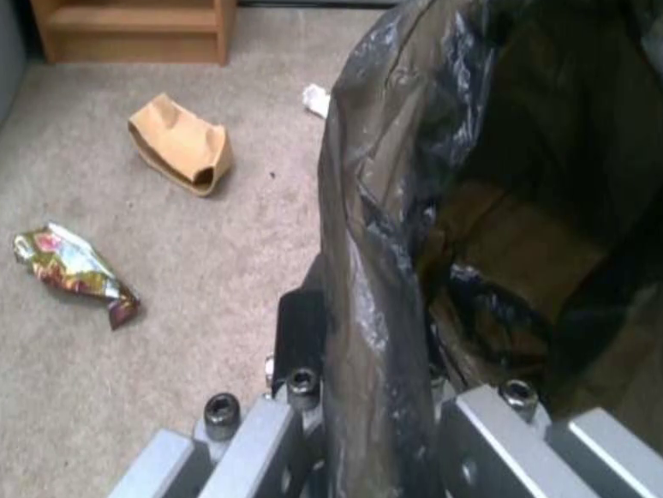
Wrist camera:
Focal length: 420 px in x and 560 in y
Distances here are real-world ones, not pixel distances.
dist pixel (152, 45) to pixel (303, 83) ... 14 in
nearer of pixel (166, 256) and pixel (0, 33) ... pixel (166, 256)
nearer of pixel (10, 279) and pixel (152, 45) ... pixel (10, 279)
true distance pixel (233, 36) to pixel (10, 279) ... 27 in
